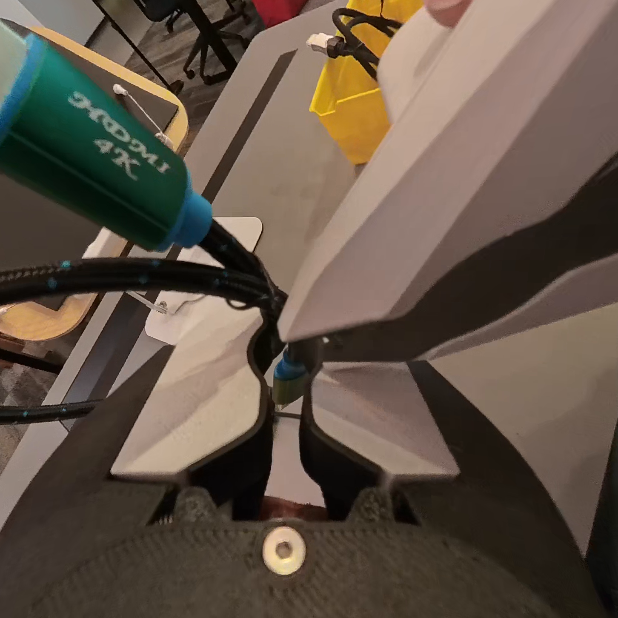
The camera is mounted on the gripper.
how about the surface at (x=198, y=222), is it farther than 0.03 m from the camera yes
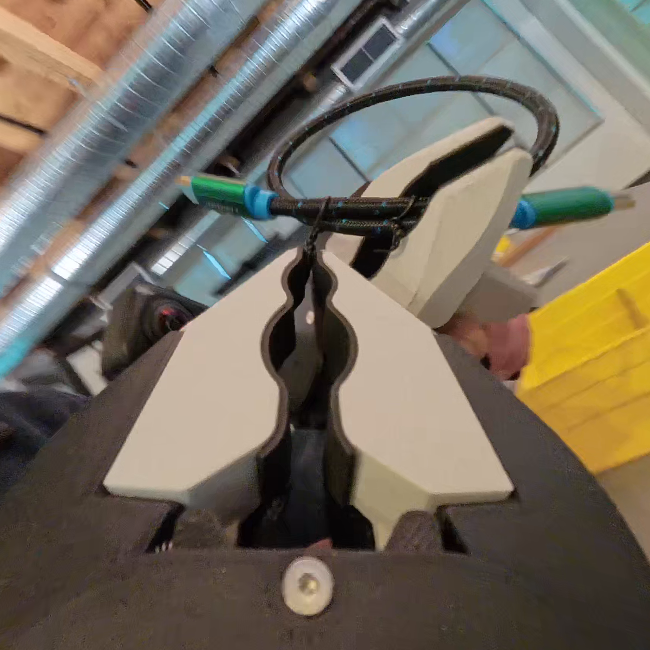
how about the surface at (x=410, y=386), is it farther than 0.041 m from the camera yes
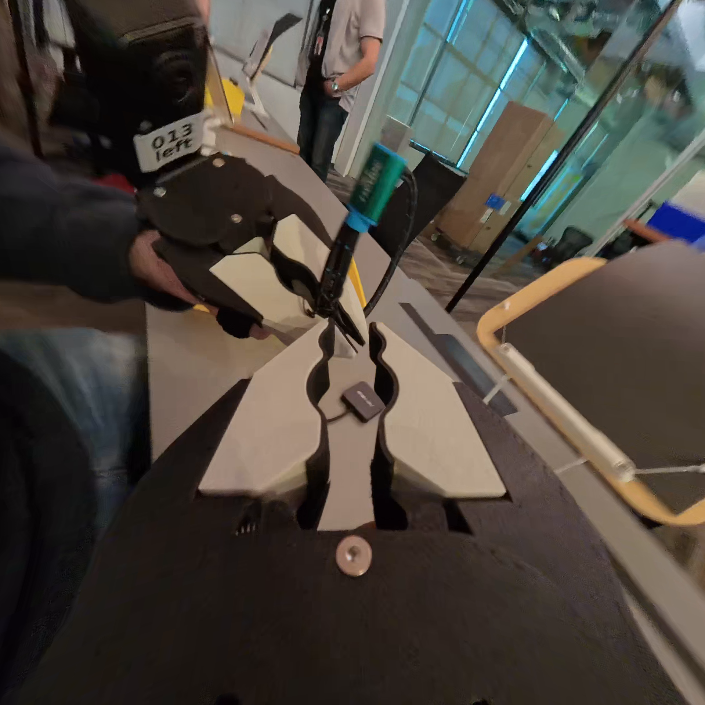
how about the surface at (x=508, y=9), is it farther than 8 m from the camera no
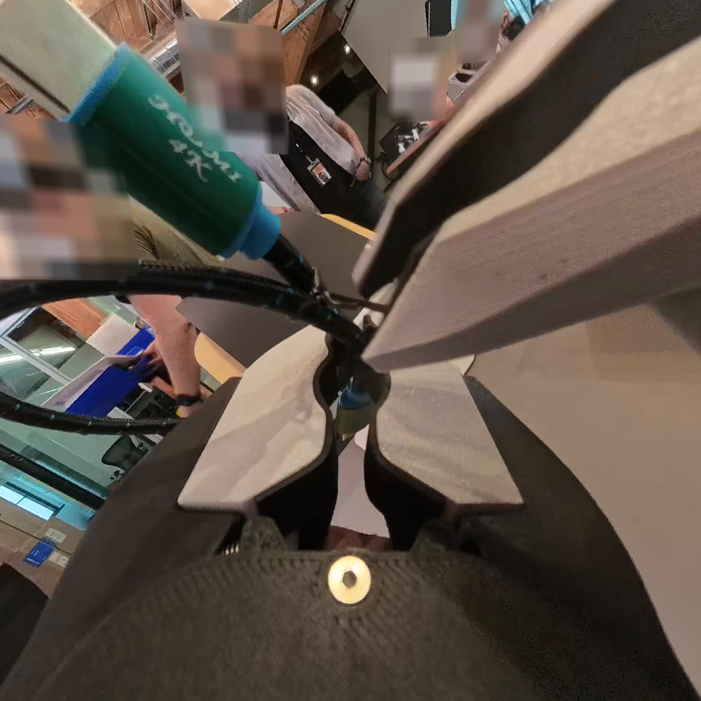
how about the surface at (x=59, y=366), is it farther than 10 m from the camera no
